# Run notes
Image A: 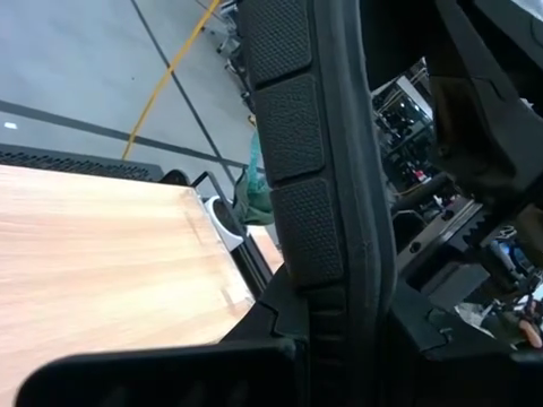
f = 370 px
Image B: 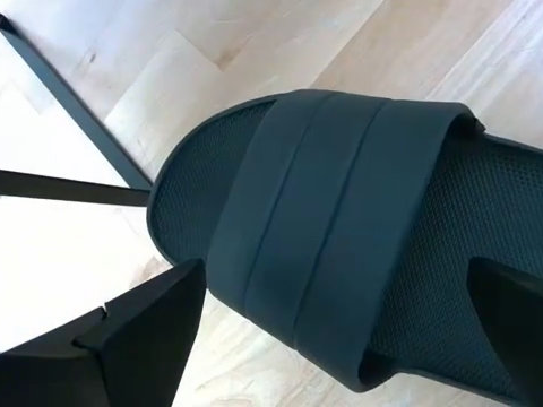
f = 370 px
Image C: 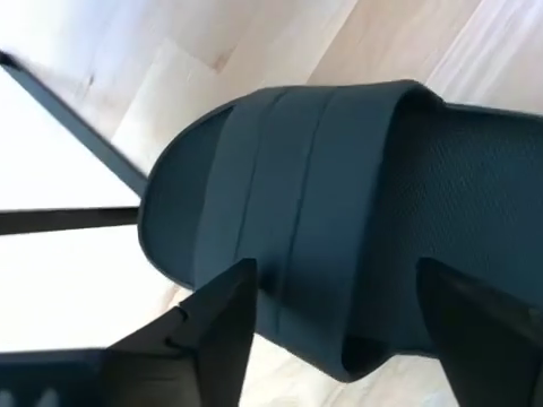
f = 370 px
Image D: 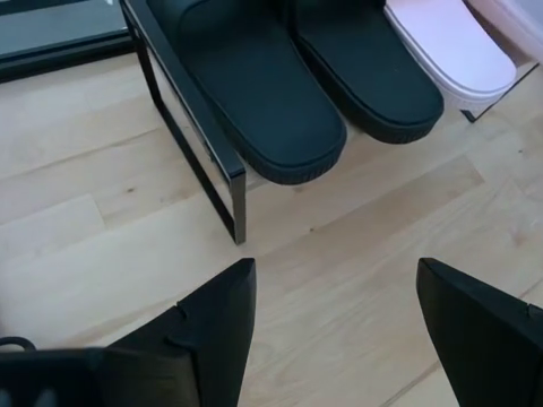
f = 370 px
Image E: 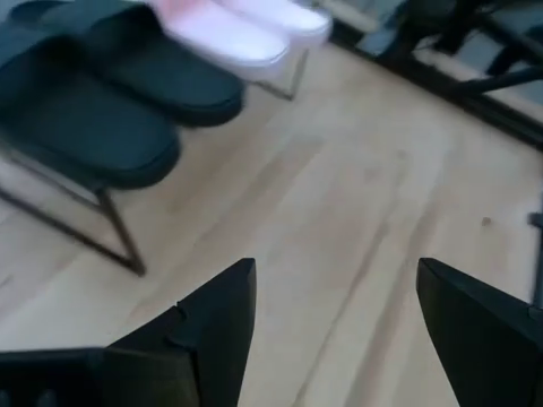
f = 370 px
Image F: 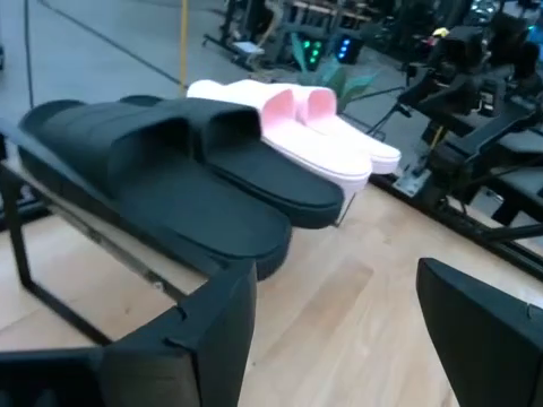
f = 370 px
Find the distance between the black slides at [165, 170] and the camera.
0.289 m
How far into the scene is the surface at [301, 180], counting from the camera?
0.338 m
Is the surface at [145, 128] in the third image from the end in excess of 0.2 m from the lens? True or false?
True
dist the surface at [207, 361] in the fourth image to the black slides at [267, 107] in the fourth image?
0.209 m
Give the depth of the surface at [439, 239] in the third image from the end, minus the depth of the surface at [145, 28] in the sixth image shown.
-3.562 m
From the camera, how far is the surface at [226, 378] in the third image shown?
0.077 m
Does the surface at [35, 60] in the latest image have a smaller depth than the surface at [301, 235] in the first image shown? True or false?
False
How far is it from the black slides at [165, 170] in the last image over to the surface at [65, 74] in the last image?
2.888 m
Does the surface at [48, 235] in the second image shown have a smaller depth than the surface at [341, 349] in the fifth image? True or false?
True
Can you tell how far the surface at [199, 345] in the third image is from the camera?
0.063 m
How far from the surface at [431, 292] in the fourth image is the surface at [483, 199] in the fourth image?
0.447 m
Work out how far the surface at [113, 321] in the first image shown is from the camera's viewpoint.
0.295 m
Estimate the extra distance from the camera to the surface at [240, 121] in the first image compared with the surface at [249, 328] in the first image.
3.883 m
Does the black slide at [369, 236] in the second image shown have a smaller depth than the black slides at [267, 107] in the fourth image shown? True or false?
True
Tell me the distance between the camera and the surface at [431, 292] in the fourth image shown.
0.092 m
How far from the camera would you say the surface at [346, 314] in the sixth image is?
0.461 m
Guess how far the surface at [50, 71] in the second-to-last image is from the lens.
0.328 m
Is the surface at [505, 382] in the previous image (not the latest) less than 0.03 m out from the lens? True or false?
False
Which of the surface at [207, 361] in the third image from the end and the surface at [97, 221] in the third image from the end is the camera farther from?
The surface at [97, 221] in the third image from the end
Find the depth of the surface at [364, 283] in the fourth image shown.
0.398 m
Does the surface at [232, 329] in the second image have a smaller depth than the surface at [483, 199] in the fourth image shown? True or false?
True
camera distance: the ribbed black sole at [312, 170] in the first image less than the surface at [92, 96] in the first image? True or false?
True
